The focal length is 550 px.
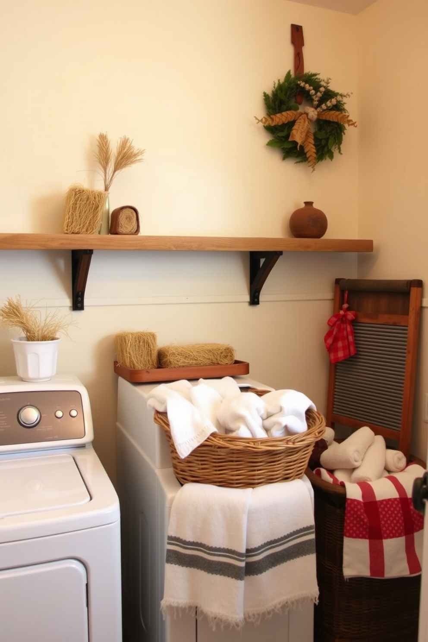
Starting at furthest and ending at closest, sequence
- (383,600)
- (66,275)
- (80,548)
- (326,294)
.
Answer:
(326,294), (66,275), (383,600), (80,548)

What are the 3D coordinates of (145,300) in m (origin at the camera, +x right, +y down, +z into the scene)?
(-0.28, -0.09, 2.24)

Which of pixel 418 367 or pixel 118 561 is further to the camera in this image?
pixel 418 367

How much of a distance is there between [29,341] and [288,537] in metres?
1.01

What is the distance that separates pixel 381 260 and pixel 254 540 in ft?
4.83

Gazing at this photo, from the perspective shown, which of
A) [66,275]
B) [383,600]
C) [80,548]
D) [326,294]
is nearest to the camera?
[80,548]

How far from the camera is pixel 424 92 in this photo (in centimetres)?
213

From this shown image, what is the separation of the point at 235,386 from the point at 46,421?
61cm

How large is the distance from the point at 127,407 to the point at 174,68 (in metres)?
1.36

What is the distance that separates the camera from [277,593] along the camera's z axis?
1454mm

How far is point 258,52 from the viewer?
2369mm

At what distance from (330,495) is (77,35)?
188cm

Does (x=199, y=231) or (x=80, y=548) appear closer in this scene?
(x=80, y=548)

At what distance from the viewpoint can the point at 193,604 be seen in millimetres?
1415

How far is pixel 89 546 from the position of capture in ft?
4.27

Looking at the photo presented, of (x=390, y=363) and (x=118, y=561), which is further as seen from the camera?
(x=390, y=363)

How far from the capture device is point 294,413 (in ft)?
5.07

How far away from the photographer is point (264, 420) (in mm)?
1531

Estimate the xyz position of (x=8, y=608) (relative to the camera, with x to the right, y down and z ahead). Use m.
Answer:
(-0.46, 0.64, 1.23)

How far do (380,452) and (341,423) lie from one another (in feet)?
1.76

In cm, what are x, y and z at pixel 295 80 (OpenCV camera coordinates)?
(35, -103, 237)

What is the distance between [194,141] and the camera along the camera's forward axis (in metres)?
2.28

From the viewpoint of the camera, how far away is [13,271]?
6.67 ft
